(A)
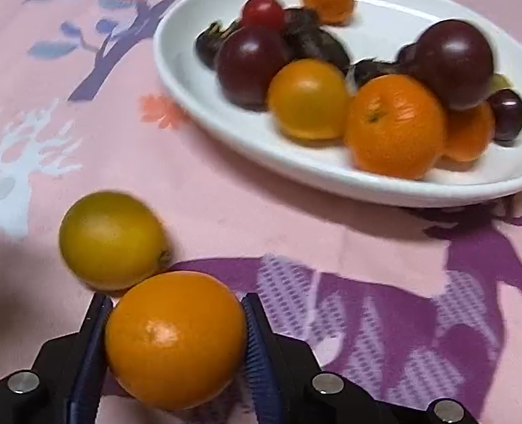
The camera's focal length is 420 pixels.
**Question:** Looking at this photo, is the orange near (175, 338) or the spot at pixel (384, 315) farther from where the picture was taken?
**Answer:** The spot at pixel (384, 315)

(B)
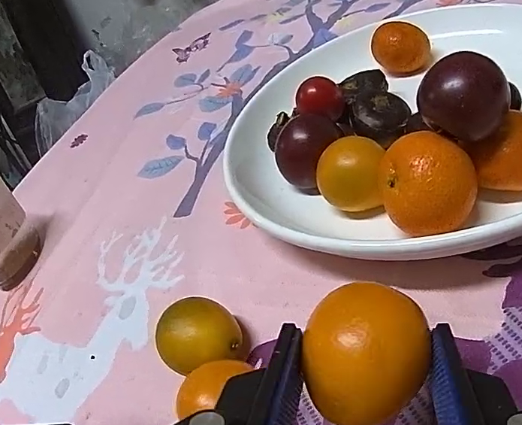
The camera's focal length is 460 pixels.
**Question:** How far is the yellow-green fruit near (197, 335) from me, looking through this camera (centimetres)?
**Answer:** 19.6 cm

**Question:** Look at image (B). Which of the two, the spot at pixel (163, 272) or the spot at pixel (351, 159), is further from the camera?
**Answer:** The spot at pixel (163, 272)

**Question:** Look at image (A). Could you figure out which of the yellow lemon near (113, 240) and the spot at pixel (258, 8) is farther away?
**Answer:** The spot at pixel (258, 8)

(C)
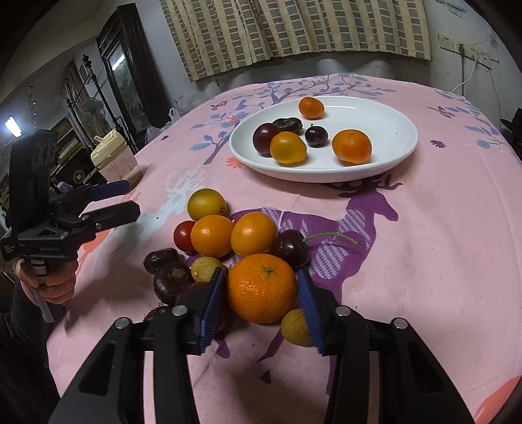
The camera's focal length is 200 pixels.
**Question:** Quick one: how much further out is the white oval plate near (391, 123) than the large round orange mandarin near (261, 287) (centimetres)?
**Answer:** 12.2 cm

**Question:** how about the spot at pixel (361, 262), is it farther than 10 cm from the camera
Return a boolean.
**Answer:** True

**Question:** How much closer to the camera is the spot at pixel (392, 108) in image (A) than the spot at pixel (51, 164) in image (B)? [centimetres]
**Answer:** 37.6 cm

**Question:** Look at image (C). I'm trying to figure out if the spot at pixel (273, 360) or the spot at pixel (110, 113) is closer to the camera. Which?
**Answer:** The spot at pixel (273, 360)

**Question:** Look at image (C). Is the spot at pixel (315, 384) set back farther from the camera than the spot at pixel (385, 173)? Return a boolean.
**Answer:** False

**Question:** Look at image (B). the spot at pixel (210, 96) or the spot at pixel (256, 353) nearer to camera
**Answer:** The spot at pixel (256, 353)

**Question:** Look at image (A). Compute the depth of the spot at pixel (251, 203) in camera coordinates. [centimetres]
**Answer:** 18.0 cm

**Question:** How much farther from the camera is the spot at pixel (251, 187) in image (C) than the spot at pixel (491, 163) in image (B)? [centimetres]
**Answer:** 4.0 cm

